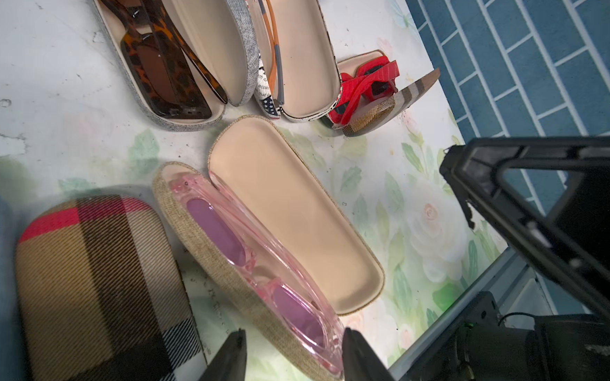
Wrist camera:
the spot at pixel (153, 293) observed depth:
11.1 cm
the table near (57, 67) camera depth:
14.4 cm
more distant: the spot at pixel (235, 183) or the spot at pixel (569, 37):
The spot at pixel (569, 37)
the spot at pixel (90, 128) depth from viewpoint:
14.4 cm
camera depth of the spot at pixel (295, 372):
16.9 cm
